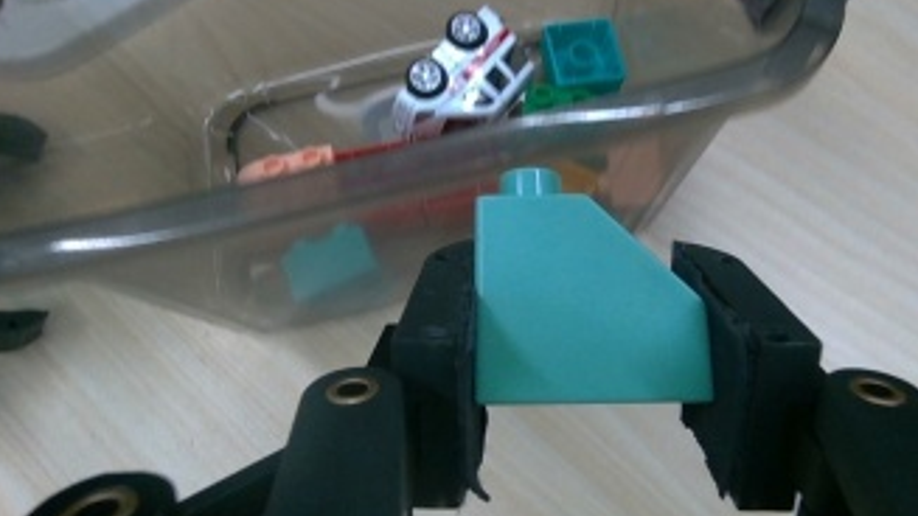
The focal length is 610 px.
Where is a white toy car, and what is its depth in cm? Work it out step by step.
Position in the image: (467, 82)
Opposite edges: (405, 137), (510, 32)
Size in pixels = √((510 − 405)² + (137 − 32)²) = 148 px
Physical size ≈ 6.3 cm
Distance = focal length × physical size / size in pixels = 610 × 6.3 / 148 = 26.0 cm
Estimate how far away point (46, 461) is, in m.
0.234
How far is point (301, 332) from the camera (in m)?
0.252
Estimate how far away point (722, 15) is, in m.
0.195
